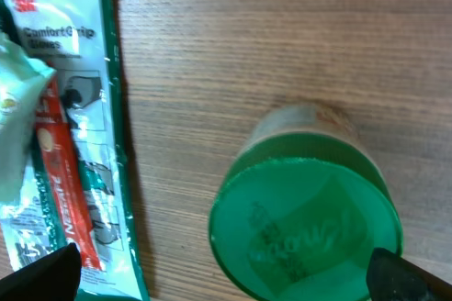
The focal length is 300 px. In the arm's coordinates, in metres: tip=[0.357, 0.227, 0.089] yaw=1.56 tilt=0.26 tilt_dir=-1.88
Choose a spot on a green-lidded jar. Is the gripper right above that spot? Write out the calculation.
Green-lidded jar: pixel (303, 217)
Where the gripper would land: (232, 239)
Error right in the image ≈ 0.024 m
Error up in the image ≈ 0.012 m
Image right, in the arm's axes = (cos(yaw), sin(yaw)) = (cos(1.56), sin(1.56)) = (0.011, 1.000)
Image up, in the arm's axes = (-sin(yaw), cos(yaw)) = (-1.000, 0.011)
Move = error right × image right + error up × image up = 0.024 × (0.011, 1.000) + 0.012 × (-1.000, 0.011) = (-0.012, 0.024) m
New position = tip + move = (0.357, 0.227) + (-0.012, 0.024) = (0.345, 0.251) m
Distance to move = √((-0.012)² + 0.024²) = 0.027 m
Lined up (within 0.02 m)? 0.027 ≥ 0.02, so no
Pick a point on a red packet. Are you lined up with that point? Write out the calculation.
Red packet: pixel (54, 136)
Where the gripper would land: (232, 239)
Error right in the image ≈ -0.136 m
Error up in the image ≈ 0.007 m
Image right, in the arm's axes = (cos(yaw), sin(yaw)) = (cos(1.56), sin(1.56)) = (0.011, 1.000)
Image up, in the arm's axes = (-sin(yaw), cos(yaw)) = (-1.000, 0.011)
Move = error right × image right + error up × image up = -0.136 × (0.011, 1.000) + 0.007 × (-1.000, 0.011) = (-0.008, -0.136) m
New position = tip + move = (0.357, 0.227) + (-0.008, -0.136) = (0.349, 0.091) m
Distance to move = √((-0.008)² + (-0.136)²) = 0.136 m
Lined up (within 0.02 m)? 0.136 ≥ 0.02, so no
